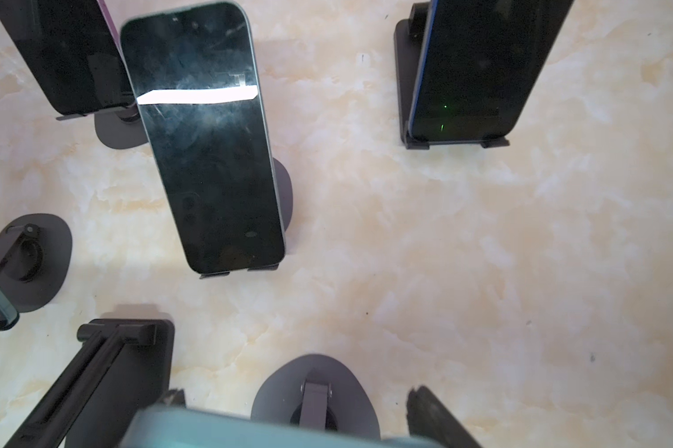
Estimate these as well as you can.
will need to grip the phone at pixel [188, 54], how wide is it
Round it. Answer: About 7 cm.
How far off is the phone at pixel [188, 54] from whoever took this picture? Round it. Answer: About 16 cm.
